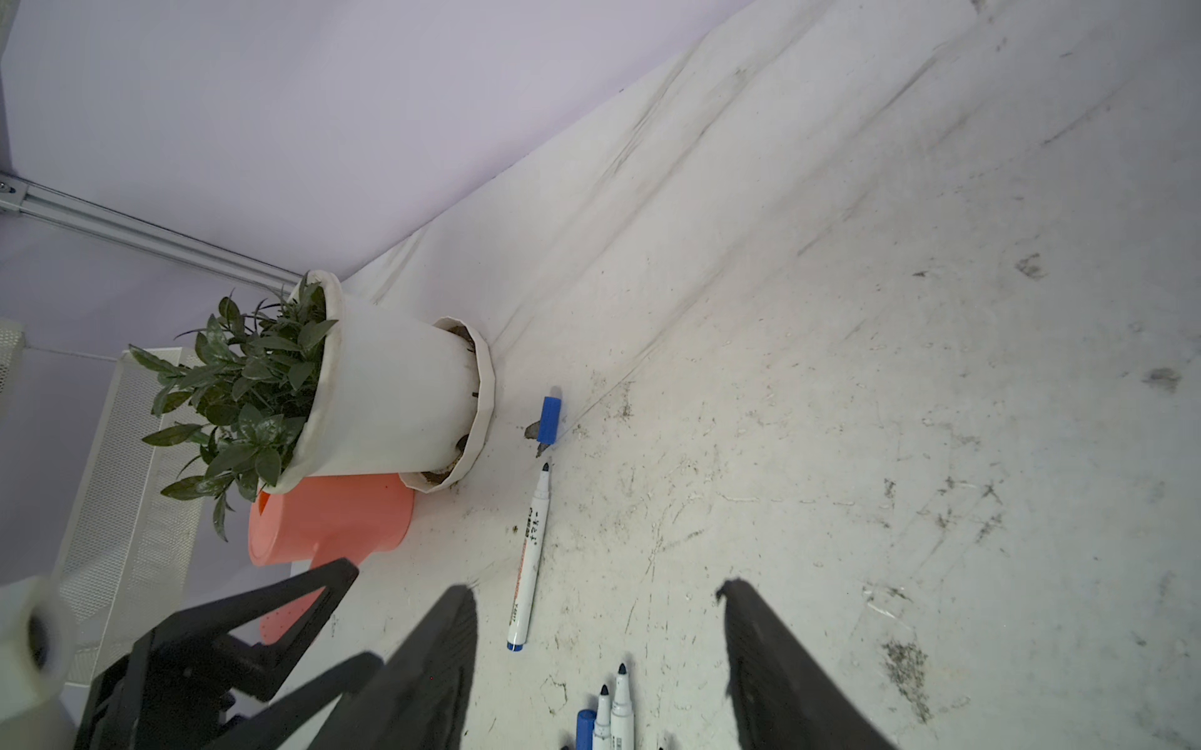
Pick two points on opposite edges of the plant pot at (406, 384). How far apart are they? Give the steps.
True size ≈ 13.6 cm
Opposite edges: (317, 386), (487, 423)
Size in the image = sqrt((487 - 317)^2 + (423 - 386)^2) = 174 px
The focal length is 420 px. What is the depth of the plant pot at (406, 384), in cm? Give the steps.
Distance from the camera = focal length * true size / size in the image = 420 * 13.6 / 174 = 32.8 cm
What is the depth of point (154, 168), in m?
0.48
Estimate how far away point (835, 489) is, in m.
0.21
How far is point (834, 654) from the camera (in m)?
0.20
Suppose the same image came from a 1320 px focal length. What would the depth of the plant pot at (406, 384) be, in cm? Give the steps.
Distance from the camera = focal length * true size / size in the image = 1320 * 13.6 / 174 = 103.2 cm
